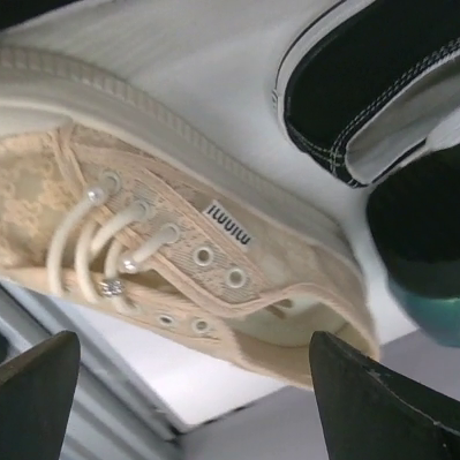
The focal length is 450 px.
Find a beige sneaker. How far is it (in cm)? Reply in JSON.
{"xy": [17, 161], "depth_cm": 17.0}
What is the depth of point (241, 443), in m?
0.408
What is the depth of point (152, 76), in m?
0.202
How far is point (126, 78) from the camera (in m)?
0.200
